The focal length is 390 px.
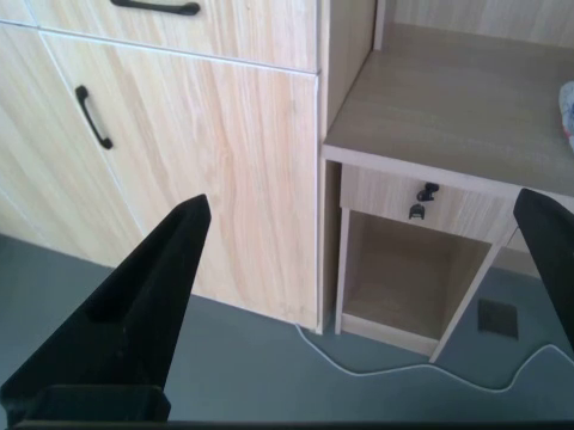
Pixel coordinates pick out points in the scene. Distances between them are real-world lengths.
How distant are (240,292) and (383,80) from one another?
597 mm

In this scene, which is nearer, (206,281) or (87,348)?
(87,348)

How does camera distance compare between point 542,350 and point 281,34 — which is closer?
point 281,34

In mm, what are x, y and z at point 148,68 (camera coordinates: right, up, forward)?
(-195, 208, 585)

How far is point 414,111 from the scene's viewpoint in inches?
24.22

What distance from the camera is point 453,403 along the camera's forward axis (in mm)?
926

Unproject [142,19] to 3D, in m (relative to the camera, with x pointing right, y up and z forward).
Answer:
(-0.185, 0.252, 0.531)

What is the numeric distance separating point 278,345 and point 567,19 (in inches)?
38.26

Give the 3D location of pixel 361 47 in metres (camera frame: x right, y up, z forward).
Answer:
(0.129, 0.285, 0.667)

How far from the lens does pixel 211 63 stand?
0.542 metres

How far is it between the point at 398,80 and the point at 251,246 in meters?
0.429

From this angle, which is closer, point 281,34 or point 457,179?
point 281,34

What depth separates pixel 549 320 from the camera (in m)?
1.014

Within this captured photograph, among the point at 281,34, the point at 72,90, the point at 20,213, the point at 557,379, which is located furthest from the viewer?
the point at 20,213

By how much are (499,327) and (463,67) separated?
0.720 meters

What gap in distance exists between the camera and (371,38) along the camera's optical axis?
726mm

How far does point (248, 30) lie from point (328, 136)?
181mm

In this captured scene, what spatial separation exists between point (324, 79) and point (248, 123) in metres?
0.138

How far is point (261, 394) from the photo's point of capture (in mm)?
974

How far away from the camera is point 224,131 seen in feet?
2.039

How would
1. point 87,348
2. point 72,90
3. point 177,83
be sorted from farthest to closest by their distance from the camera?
point 72,90, point 177,83, point 87,348

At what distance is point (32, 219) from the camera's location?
3.574ft

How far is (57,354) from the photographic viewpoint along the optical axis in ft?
0.256
